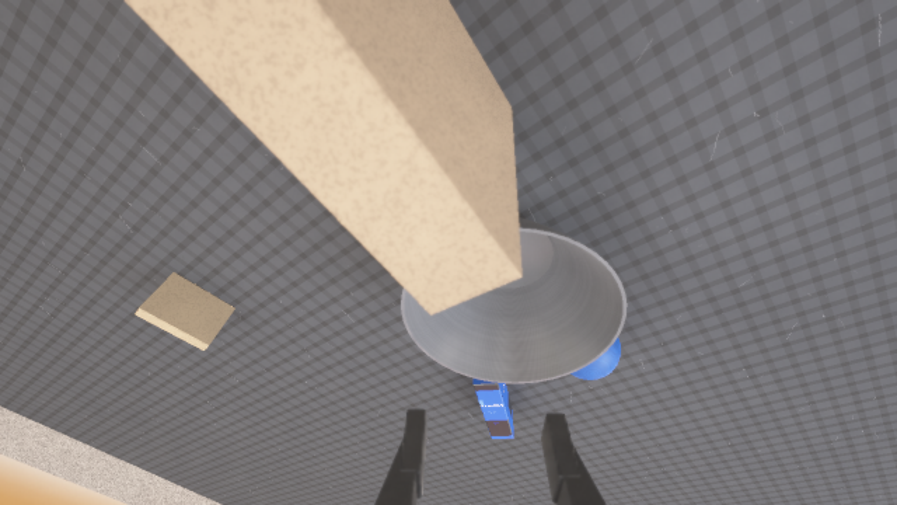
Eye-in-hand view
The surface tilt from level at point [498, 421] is 0 degrees.
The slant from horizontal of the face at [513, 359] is 63 degrees.
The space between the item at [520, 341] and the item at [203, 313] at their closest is 166 mm.
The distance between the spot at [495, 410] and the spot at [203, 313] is 237 mm.
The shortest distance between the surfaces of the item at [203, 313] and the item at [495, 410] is 196 mm.
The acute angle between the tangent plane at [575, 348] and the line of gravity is 27 degrees.
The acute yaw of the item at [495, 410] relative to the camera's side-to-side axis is 76 degrees.
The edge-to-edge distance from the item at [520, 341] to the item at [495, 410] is 59 mm.
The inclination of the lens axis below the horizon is 51 degrees.
